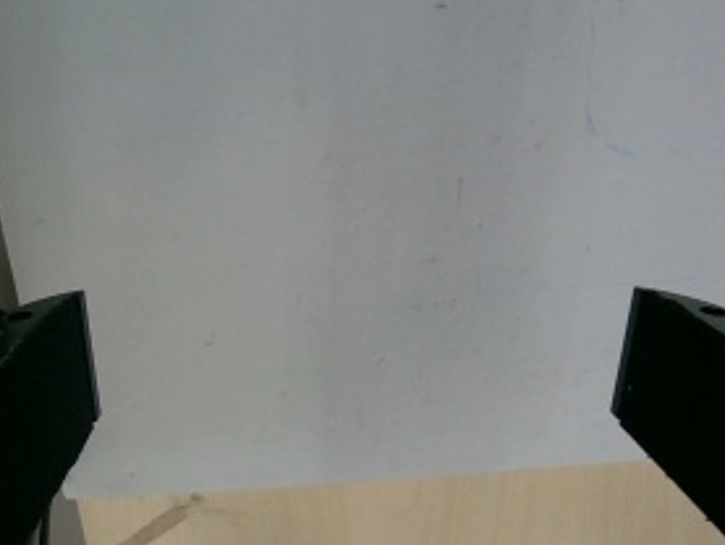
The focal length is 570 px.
Could you tell me how far apart the spot at pixel (249,438) and the spot at pixel (425,45) really are? [millimetres] Number only. 237
Could you tell me how far apart the spot at pixel (268,355) and the spot at pixel (375,250) really are? [millimetres] Number only. 85
Could you tell me how far apart the spot at pixel (19,431) and the spot at pixel (71,344) really are? [millimetres] Number only. 19
What's the z-distance of the spot at pixel (145,383) from the camera? [millimetres] Number only. 313
Which is nearer to the camera, would you say: the spot at pixel (249,438) or the spot at pixel (19,431)? spot at pixel (19,431)
How far off is the spot at pixel (71,344) from whoever took this picture? [millimetres] Number only. 86
